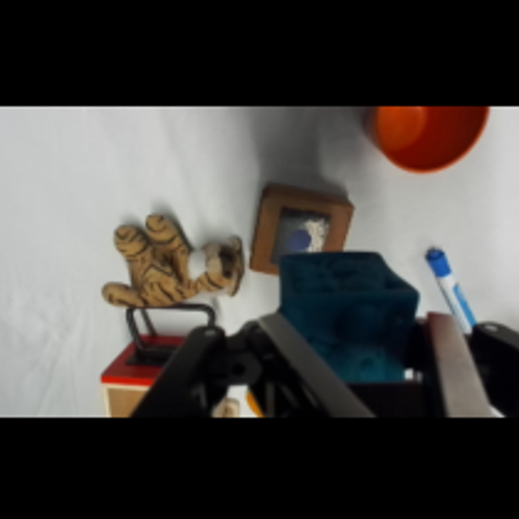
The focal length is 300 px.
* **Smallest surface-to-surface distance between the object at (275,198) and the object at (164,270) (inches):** 0.3 inches
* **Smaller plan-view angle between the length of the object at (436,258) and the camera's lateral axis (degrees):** 57 deg
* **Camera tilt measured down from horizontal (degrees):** 69 deg
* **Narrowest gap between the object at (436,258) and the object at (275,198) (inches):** 3.9 inches
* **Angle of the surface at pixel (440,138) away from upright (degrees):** 12 deg
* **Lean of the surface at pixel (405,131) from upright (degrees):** 84 deg
